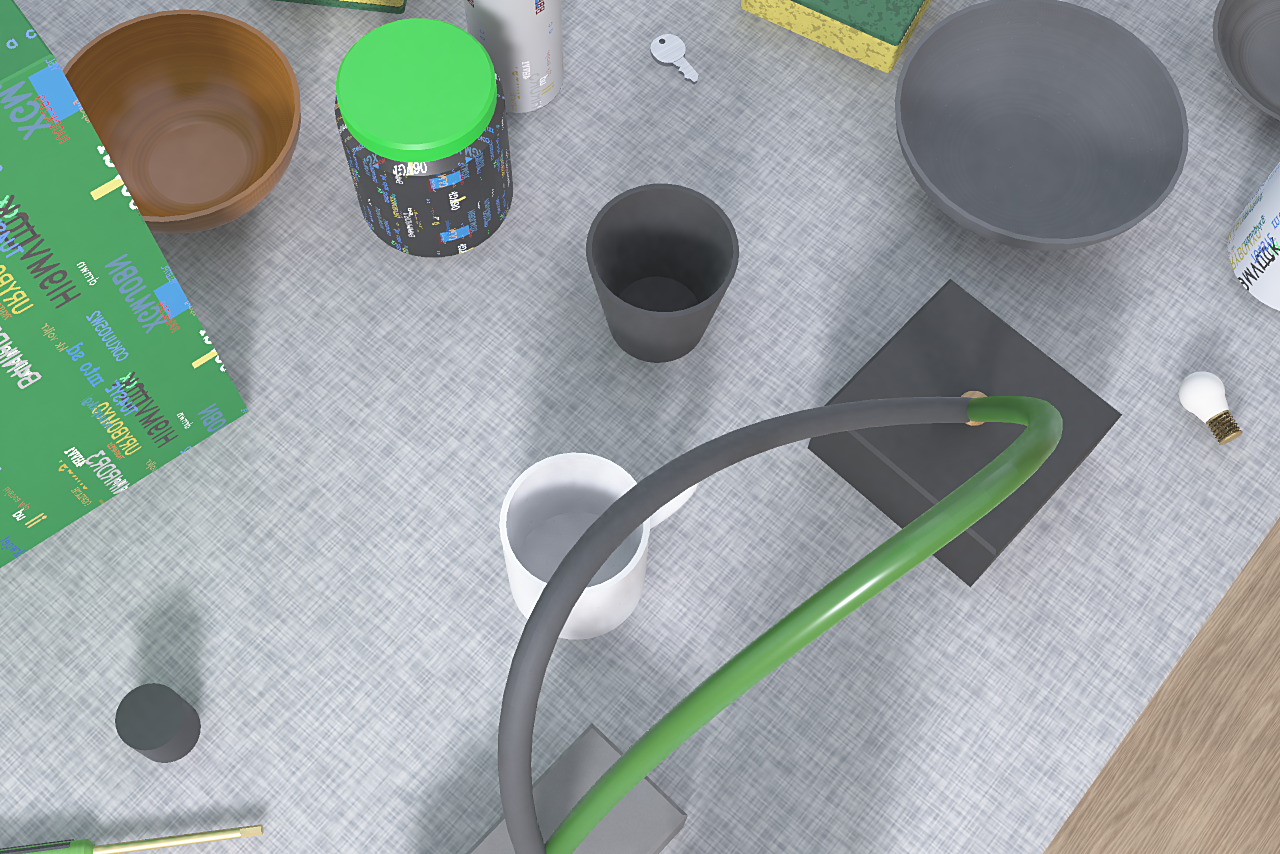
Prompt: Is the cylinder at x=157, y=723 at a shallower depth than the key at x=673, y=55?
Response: Yes

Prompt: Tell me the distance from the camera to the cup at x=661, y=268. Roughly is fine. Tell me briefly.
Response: Estimated at 32 inches.

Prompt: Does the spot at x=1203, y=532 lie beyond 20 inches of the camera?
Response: Yes

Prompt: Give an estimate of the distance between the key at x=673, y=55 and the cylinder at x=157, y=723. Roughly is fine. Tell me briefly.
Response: Straight line: 19 inches.

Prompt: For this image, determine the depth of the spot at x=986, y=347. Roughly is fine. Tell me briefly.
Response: Somewhere near 30 inches.

